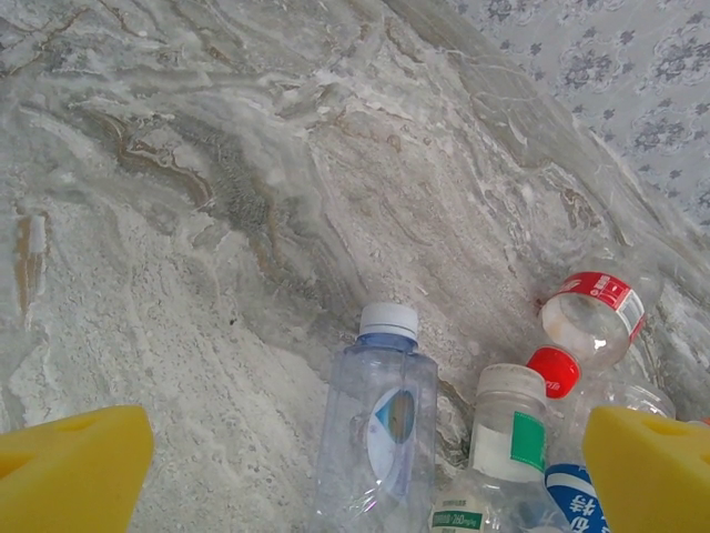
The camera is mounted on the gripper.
The spot at column 8, row 194 is how far from the camera?
[A] 74.3cm [B] 39.4cm [C] 20.9cm [D] 139.8cm
[C]
I'm trying to figure out if the spot at column 609, row 455 or the spot at column 528, row 86 is closer to the camera. Which?
[A] the spot at column 609, row 455 [B] the spot at column 528, row 86
[A]
The spot at column 535, row 72 vs the spot at column 300, row 169, which is nearer the lens?
[A] the spot at column 300, row 169 [B] the spot at column 535, row 72
[A]
